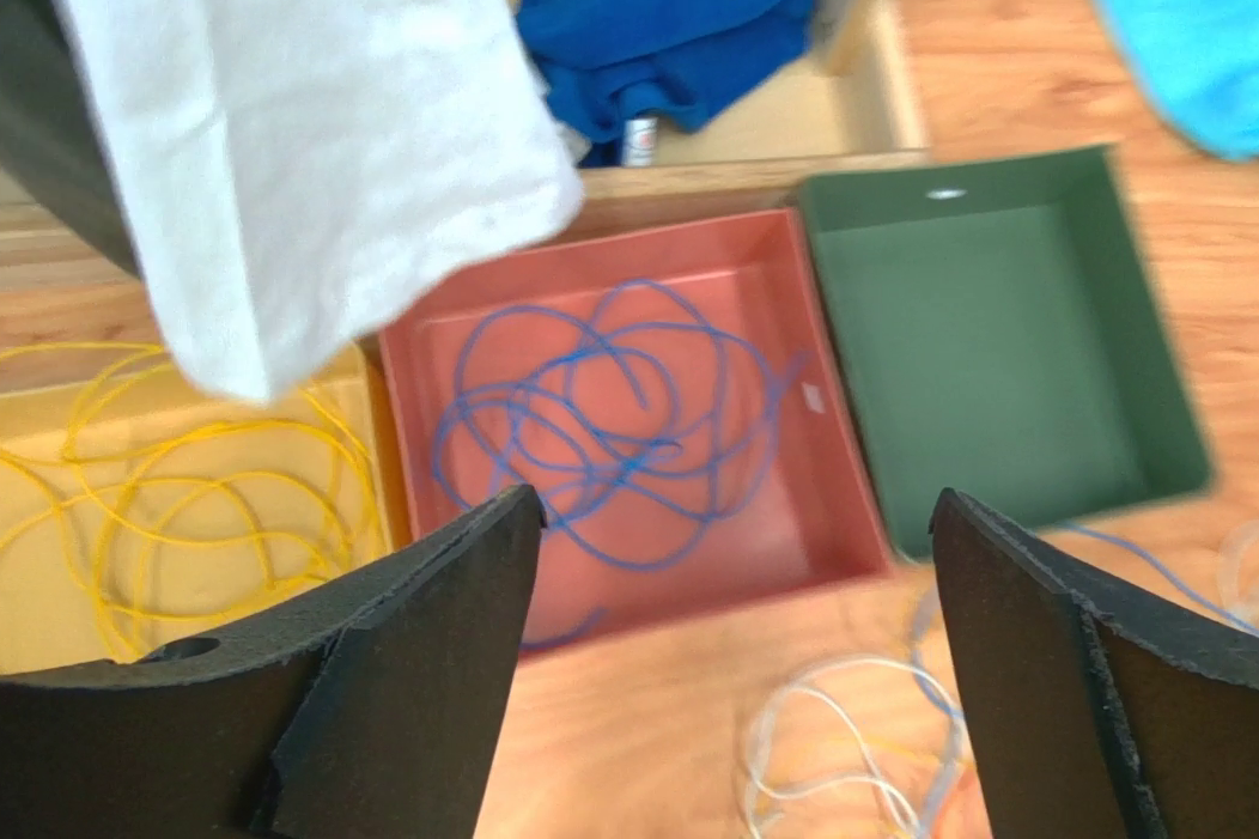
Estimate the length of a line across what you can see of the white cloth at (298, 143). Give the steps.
True size ≈ 10.2 cm
Edges: (120, 202), (533, 68)
Size in the image = √((533 - 120)² + (202 - 68)²) = 434 px
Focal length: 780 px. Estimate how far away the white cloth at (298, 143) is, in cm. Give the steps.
Depth = focal length × true size / size in the image = 780 × 10.2 / 434 = 18.3 cm
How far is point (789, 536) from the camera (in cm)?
40.5
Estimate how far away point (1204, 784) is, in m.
0.063
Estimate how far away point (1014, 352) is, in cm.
45.5
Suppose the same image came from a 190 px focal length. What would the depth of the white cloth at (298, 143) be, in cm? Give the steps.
Depth = focal length × true size / size in the image = 190 × 10.2 / 434 = 4.5 cm
